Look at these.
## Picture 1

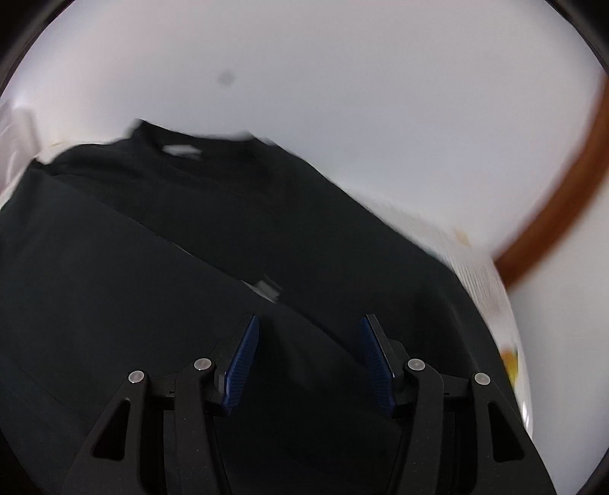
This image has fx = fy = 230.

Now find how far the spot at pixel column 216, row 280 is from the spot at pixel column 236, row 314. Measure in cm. 2.8 cm
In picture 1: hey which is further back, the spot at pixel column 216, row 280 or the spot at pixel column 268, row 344 The spot at pixel column 216, row 280
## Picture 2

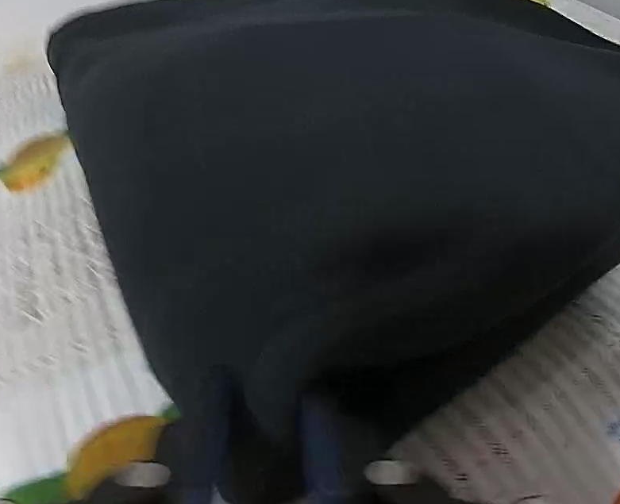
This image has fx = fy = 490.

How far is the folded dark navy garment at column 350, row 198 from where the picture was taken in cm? 14.2 cm
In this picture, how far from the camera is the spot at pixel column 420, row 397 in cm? 14.7 cm
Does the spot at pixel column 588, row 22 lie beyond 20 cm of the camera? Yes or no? Yes
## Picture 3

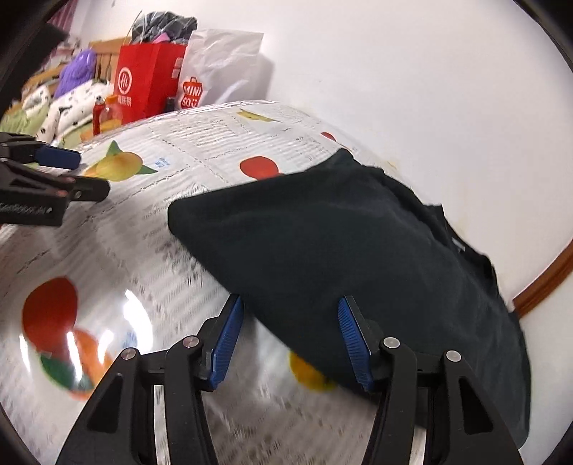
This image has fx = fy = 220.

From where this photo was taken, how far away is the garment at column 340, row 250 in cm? 16.7 cm
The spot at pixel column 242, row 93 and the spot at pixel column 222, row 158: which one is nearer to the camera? The spot at pixel column 222, row 158
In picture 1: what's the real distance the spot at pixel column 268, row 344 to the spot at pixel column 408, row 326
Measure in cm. 10.5 cm
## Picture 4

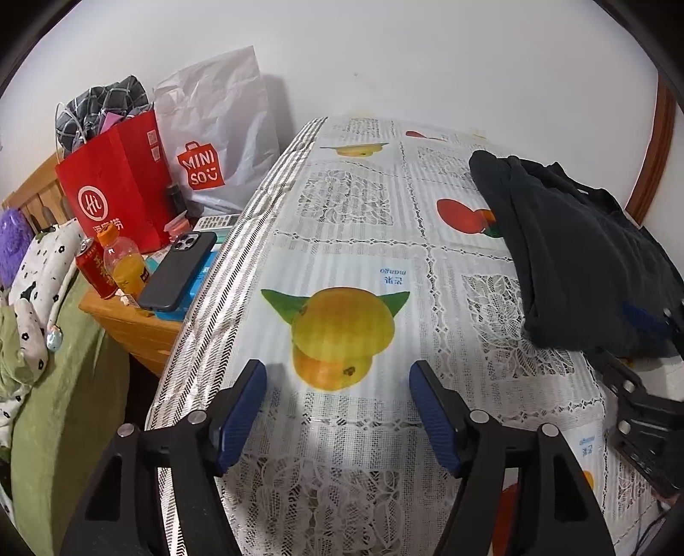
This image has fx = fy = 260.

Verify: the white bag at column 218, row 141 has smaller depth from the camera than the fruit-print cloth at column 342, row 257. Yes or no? No
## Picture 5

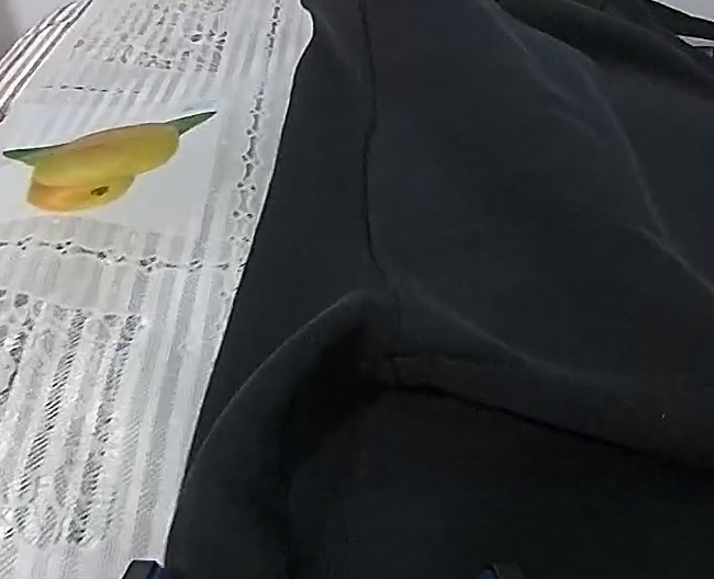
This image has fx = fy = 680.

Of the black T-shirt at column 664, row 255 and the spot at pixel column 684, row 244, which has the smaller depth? The black T-shirt at column 664, row 255
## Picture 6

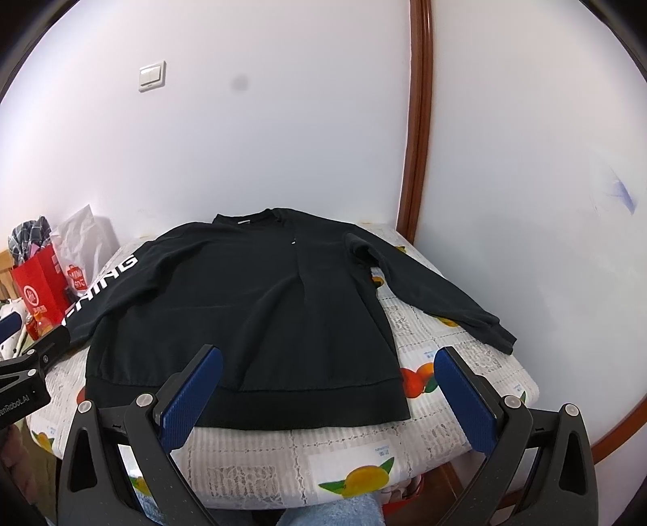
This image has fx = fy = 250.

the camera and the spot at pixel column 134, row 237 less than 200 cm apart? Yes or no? Yes
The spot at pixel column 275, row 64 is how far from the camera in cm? 51.3 cm
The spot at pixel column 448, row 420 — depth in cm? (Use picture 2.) 15.4 cm
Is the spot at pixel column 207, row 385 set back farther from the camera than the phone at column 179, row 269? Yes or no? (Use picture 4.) No
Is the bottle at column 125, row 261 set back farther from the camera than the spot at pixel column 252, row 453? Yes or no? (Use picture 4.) Yes
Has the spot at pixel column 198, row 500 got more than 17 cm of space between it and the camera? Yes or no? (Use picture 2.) No
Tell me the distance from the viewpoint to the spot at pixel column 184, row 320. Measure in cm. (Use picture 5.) 18.8 cm
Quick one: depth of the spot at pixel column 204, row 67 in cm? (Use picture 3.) 39.5 cm
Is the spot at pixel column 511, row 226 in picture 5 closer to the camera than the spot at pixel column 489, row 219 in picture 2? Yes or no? No
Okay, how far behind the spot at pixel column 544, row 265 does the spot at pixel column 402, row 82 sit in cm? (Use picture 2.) 4.1 cm
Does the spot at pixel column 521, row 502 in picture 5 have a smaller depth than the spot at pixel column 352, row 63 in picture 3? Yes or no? Yes
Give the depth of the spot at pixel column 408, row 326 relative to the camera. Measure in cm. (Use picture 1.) 16.4 cm
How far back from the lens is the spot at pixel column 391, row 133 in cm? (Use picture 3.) 43.8 cm
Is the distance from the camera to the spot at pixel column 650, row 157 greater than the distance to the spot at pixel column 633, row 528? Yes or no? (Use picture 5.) Yes
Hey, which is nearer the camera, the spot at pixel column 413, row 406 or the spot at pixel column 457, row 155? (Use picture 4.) The spot at pixel column 413, row 406
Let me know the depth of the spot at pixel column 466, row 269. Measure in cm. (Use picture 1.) 26.5 cm
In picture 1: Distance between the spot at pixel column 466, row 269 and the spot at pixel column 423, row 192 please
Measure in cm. 12.3 cm
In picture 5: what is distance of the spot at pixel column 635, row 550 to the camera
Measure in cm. 14.3 cm
